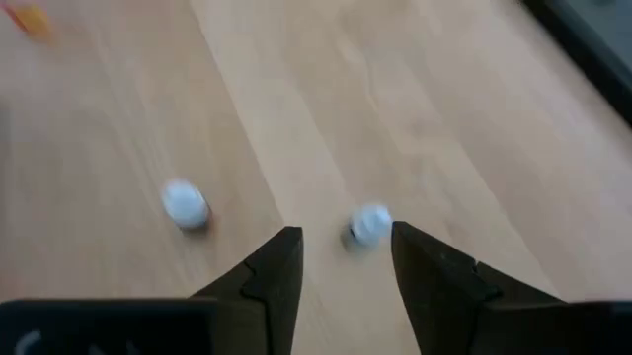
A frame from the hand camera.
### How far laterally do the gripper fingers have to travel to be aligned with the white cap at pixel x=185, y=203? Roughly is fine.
left 69 mm

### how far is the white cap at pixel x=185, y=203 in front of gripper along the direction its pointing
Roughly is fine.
31 mm

